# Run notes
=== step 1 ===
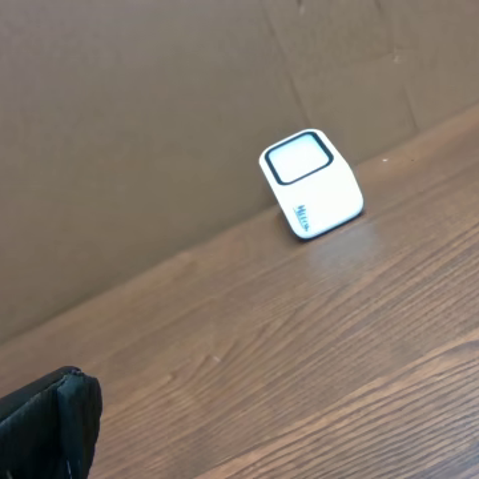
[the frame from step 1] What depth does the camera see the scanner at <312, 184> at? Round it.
49 centimetres.

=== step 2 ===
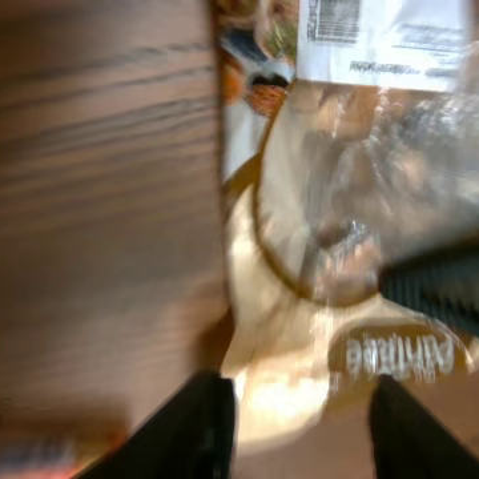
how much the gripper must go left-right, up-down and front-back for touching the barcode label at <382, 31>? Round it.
Right by 3 centimetres, up by 7 centimetres, forward by 11 centimetres.

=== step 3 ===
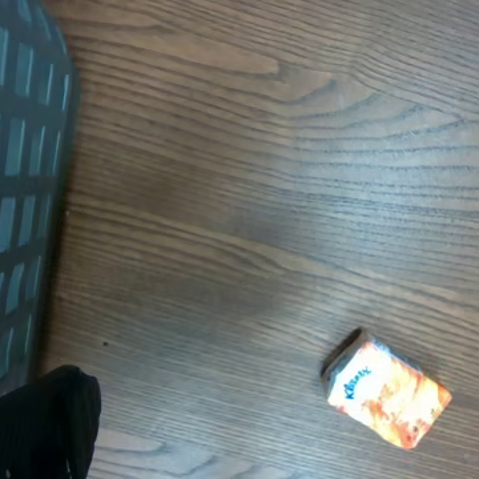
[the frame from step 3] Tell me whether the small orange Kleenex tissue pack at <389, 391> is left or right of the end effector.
Right.

